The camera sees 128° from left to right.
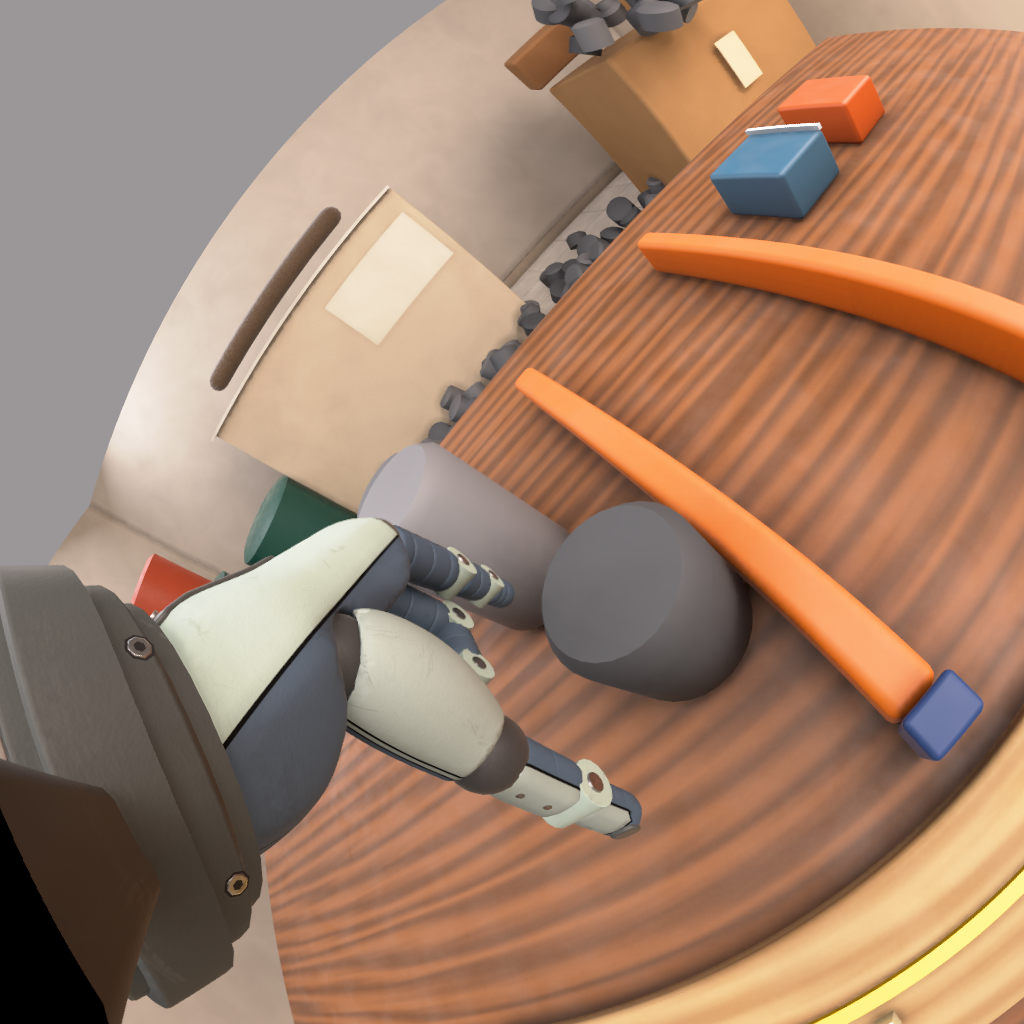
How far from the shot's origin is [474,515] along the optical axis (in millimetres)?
240

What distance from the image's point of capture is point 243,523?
3041 mm

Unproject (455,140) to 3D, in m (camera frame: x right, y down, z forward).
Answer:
(-0.358, -2.354, 2.234)

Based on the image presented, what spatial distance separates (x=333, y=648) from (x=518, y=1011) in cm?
29.0

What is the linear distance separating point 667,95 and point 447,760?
2135 millimetres

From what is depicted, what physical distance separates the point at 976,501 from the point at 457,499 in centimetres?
26.2

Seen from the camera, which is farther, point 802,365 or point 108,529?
point 108,529

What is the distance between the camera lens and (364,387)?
211.3 cm

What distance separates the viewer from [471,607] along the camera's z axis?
27.2 centimetres

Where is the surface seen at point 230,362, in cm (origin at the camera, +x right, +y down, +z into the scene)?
(-126.6, -67.2, 172.6)

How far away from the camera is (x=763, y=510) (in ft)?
0.735

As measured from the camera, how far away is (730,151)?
402 mm

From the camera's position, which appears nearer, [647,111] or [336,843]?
[336,843]

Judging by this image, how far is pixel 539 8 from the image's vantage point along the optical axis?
0.949 meters

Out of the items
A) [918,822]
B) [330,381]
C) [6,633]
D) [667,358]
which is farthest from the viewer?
[330,381]

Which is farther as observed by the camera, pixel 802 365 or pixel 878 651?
pixel 802 365

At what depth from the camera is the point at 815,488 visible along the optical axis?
0.673 feet

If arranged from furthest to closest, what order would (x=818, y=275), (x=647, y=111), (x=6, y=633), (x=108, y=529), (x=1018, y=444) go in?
(x=108, y=529)
(x=647, y=111)
(x=818, y=275)
(x=1018, y=444)
(x=6, y=633)

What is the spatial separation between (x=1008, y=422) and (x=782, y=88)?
0.654m

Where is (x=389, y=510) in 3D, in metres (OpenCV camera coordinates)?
(-0.065, -0.001, 0.240)

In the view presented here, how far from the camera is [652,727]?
21.4cm

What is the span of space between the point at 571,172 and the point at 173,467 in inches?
136.52

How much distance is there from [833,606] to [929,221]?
0.308 meters
